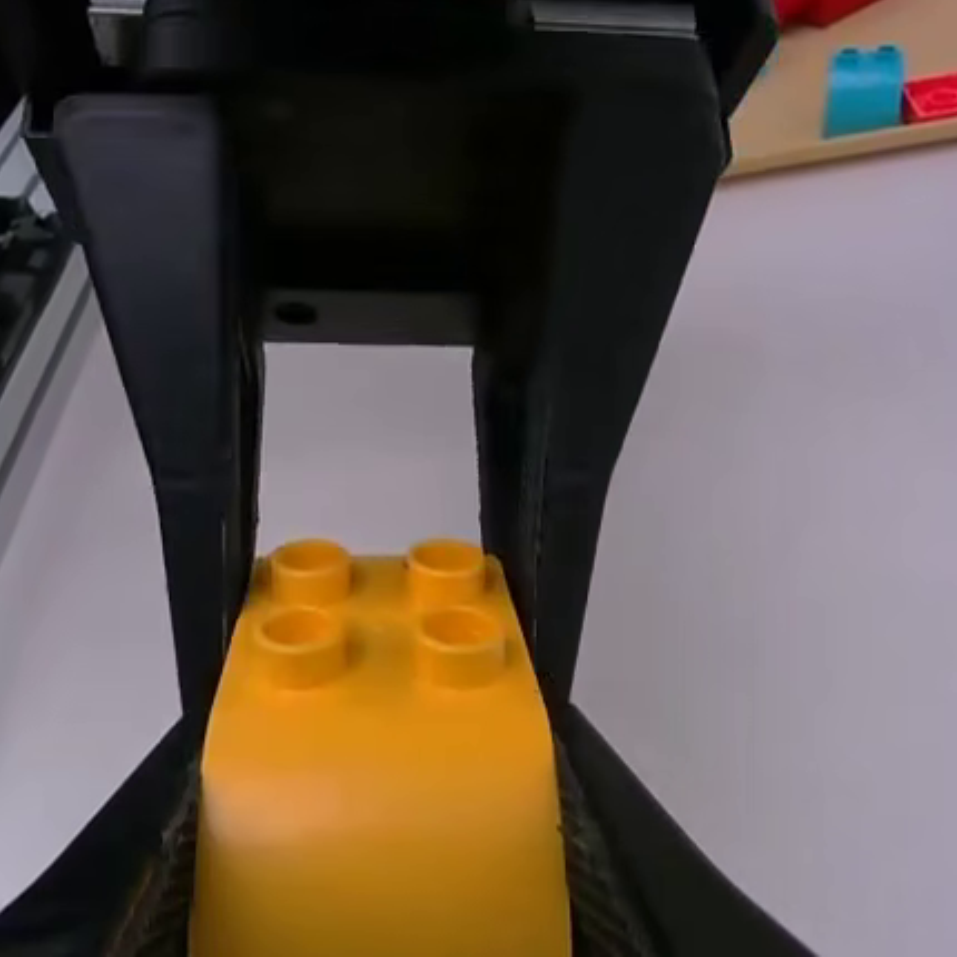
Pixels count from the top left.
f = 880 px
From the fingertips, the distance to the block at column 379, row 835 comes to 2.1 cm.
